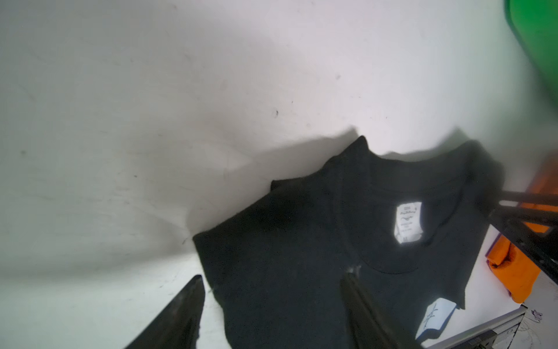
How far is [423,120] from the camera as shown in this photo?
0.156 meters

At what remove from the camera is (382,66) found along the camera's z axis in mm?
128

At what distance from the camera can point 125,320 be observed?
0.340 ft

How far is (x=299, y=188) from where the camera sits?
119 millimetres

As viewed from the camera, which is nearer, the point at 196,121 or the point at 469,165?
the point at 196,121

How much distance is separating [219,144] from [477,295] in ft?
1.533

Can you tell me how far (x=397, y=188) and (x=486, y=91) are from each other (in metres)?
0.136

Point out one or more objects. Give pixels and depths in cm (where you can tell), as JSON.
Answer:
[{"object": "green basket", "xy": [537, 45]}, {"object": "black tee", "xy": [301, 241], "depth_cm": 12.6}, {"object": "orange tee", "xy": [510, 272]}]

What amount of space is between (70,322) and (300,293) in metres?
0.125

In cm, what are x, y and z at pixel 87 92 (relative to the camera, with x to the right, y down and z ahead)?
(-7.3, -2.9, 7.6)

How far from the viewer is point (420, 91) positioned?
147 millimetres

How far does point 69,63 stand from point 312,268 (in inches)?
6.09

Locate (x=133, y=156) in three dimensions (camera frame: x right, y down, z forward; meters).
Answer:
(-0.063, -0.006, 0.087)

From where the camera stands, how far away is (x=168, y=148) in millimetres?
92

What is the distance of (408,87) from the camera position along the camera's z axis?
14.1 centimetres

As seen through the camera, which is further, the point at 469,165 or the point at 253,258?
the point at 469,165

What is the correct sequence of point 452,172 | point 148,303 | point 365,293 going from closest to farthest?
point 365,293, point 148,303, point 452,172

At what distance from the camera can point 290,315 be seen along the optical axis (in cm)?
13.9
